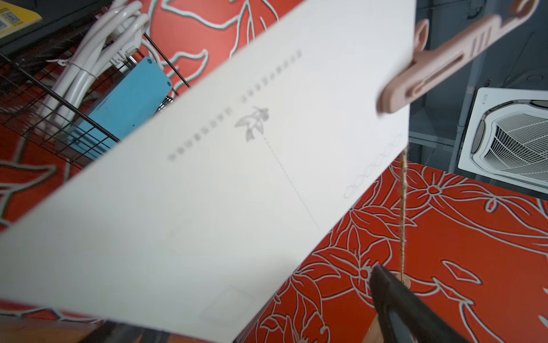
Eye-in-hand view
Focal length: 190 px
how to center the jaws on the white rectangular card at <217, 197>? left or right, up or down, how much 19 mm left and 52 mm up.
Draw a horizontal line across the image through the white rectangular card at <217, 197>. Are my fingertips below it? Yes.
